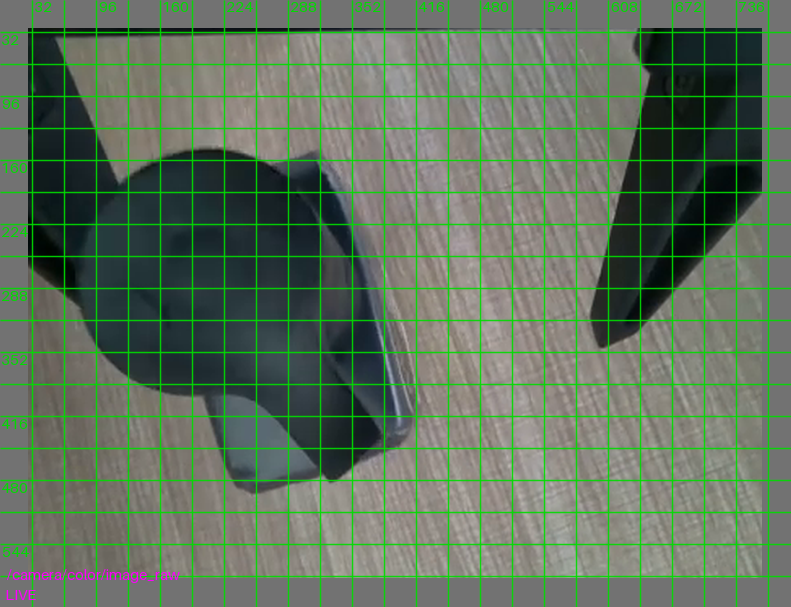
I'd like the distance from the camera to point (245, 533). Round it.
Around 17 cm.
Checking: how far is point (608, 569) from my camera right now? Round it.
Around 16 cm.
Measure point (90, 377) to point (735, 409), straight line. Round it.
Around 21 cm.
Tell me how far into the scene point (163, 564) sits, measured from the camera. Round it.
Around 17 cm.
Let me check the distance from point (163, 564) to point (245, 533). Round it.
Around 3 cm.
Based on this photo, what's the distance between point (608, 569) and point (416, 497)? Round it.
Around 6 cm.
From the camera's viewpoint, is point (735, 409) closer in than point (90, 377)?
Yes.
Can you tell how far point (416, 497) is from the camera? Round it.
Around 17 cm.
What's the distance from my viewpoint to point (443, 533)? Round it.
Around 16 cm.
